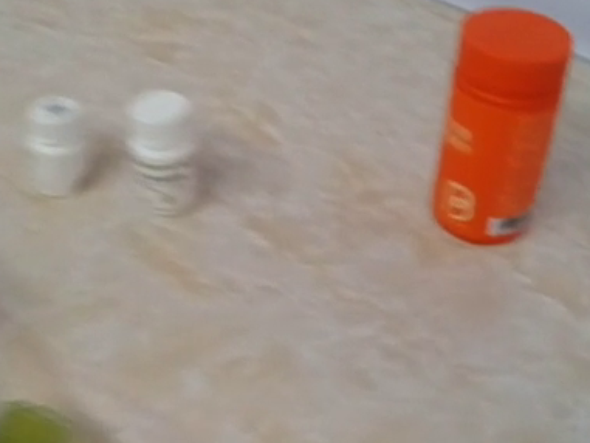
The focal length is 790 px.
Query: Judging by the image, how wide do you think the orange-red plastic bottle at pixel (514, 58) is in m?
Result: ~0.048 m
Query: How far is the orange-red plastic bottle at pixel (514, 58) from where the picture was taken in m?
Result: ~0.314 m
Query: how long the orange-red plastic bottle at pixel (514, 58) in real life
Report lengths in m.
Result: ~0.114 m
